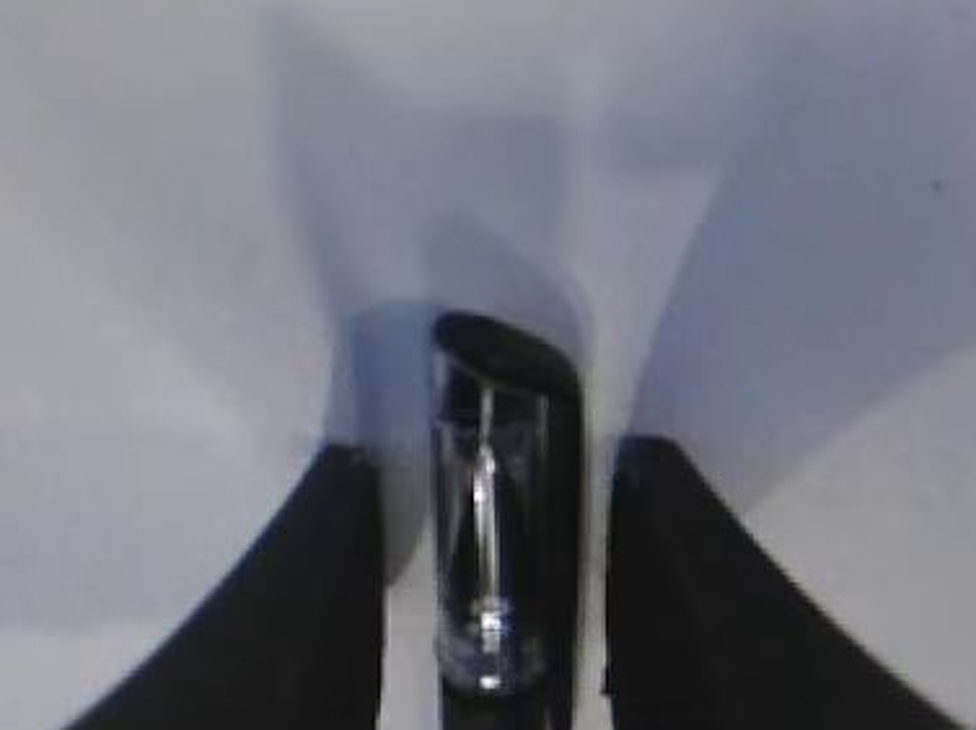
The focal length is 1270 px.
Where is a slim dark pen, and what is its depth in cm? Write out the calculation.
Pixel: (508, 443)
Endpoints: (438, 599), (578, 599)
Apparent span = 578 - 438 = 140 px
True span ~ 1.3 cm
Distance = focal length * true span / apparent span = 1270 * 1.3 / 140 = 11.8 cm
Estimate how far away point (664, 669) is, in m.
0.092
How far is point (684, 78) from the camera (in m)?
0.102
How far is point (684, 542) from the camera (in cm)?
9.6
